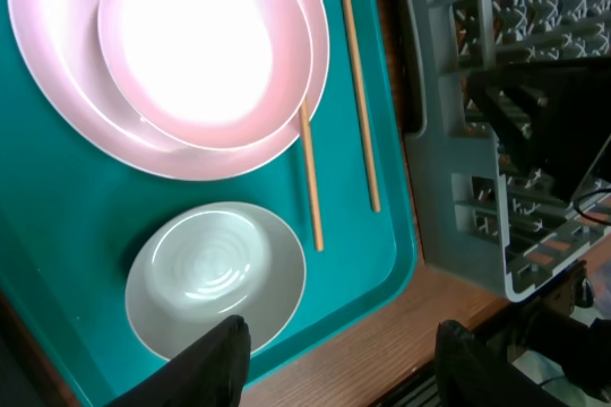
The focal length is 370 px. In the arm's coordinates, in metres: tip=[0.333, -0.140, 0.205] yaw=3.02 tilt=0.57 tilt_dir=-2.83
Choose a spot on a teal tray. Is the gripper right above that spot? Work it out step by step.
Teal tray: pixel (75, 208)
Going straight down, the gripper lands at: (209, 203)
Gap right in the image ≈ -0.077 m
Gap up in the image ≈ -0.003 m
Image right, in the arm's axes = (cos(yaw), sin(yaw)) = (cos(3.02), sin(3.02)) = (-0.993, 0.121)
Image up, in the arm's axes = (-sin(yaw), cos(yaw)) = (-0.121, -0.993)
Move = gap right · image right + gap up · image up = -0.077 · (-0.993, 0.121) + (-0.003) · (-0.121, -0.993) = (0.077, -0.006) m
Goal = tip + move = (0.333, -0.140) + (0.077, -0.006) = (0.410, -0.146) m
Length of the move = √(0.077² + (-0.006)²) = 0.077 m
Lined up (within 0.02 m)? 0.077 ≥ 0.02, so no
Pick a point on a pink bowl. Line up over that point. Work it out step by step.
Pink bowl: pixel (208, 58)
Going straight down, the gripper lands at: (209, 203)
Gap right in the image ≈ 0.012 m
Gap up in the image ≈ 0.094 m
Image right, in the arm's axes = (cos(yaw), sin(yaw)) = (cos(3.02), sin(3.02)) = (-0.993, 0.121)
Image up, in the arm's axes = (-sin(yaw), cos(yaw)) = (-0.121, -0.993)
Move = gap right · image right + gap up · image up = 0.012 · (-0.993, 0.121) + 0.094 · (-0.121, -0.993) = (-0.023, -0.092) m
Goal = tip + move = (0.333, -0.140) + (-0.023, -0.092) = (0.310, -0.232) m
Length of the move = √((-0.023)² + (-0.092)²) = 0.095 m
Lined up before the move (within 0.02 m)? 0.095 ≥ 0.02, so no
